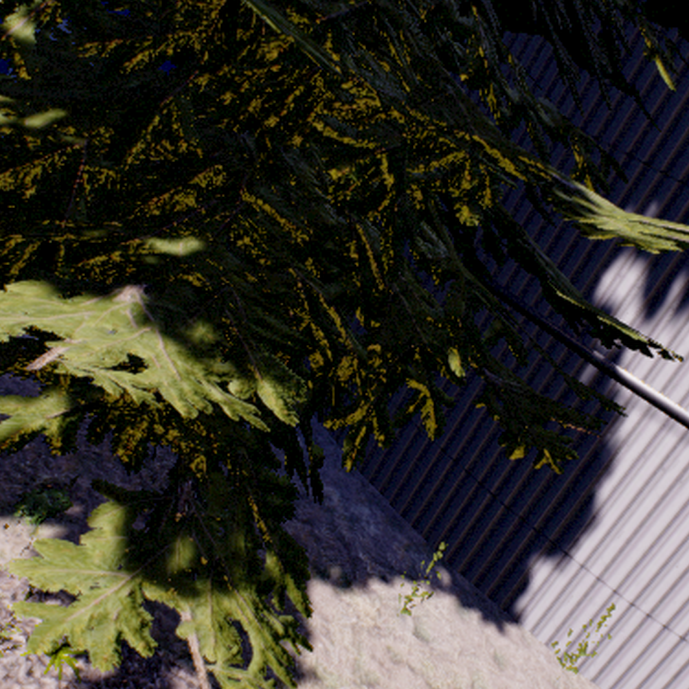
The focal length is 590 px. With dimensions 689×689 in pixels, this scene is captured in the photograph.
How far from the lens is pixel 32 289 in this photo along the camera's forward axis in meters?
3.44

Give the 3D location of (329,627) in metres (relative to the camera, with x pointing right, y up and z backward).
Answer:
(-0.07, -2.35, -5.09)

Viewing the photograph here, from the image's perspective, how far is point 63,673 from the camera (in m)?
3.96

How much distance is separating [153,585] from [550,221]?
4448 mm

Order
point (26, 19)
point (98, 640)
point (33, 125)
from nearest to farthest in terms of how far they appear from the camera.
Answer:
point (98, 640) → point (26, 19) → point (33, 125)

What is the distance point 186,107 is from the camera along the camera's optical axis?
4.20m

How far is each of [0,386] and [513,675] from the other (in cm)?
543

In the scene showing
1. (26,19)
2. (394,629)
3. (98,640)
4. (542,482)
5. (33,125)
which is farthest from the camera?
(542,482)

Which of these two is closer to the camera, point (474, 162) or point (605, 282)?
point (474, 162)

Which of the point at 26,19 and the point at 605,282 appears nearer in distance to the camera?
the point at 26,19

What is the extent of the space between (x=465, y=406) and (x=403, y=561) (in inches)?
67.4

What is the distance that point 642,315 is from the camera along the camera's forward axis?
198 inches

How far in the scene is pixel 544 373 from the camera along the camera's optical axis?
5.63 m

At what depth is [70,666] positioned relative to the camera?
392 cm

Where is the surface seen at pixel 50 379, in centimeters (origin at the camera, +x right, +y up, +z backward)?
(-204, -23, -462)

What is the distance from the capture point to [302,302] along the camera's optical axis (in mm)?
4495

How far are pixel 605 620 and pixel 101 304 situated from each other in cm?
499

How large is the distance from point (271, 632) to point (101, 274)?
2998mm

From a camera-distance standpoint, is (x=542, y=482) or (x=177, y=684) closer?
(x=177, y=684)

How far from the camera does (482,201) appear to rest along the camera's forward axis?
11.1 feet

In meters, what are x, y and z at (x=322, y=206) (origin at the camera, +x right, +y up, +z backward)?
(-0.16, 1.25, -5.35)

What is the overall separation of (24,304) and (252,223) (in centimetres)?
182

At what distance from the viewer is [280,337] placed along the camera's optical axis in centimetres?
402
